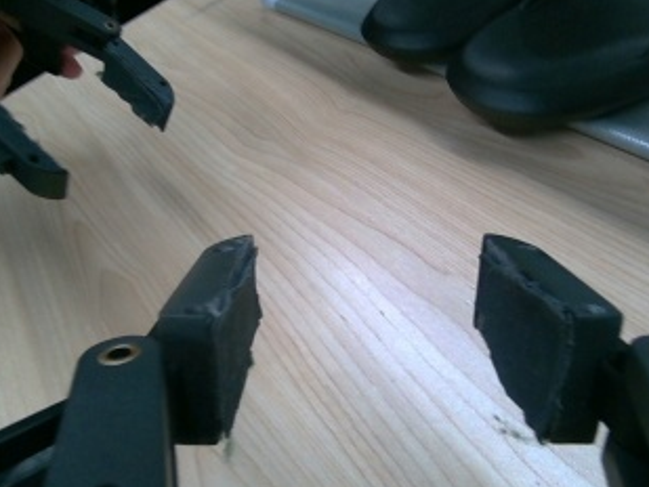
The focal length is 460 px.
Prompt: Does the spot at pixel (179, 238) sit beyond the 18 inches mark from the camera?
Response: no

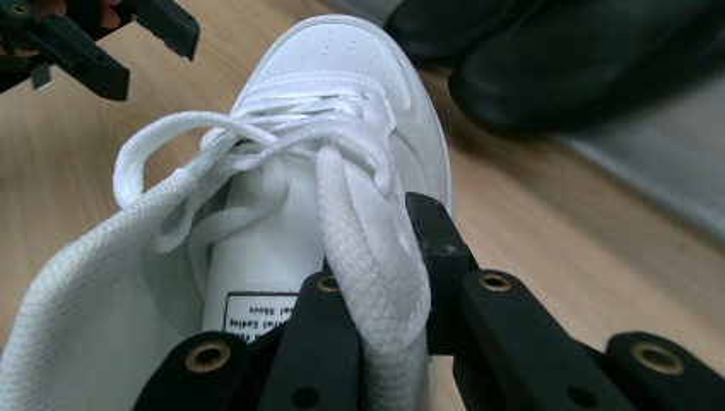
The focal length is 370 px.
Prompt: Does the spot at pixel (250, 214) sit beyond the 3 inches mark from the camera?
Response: yes

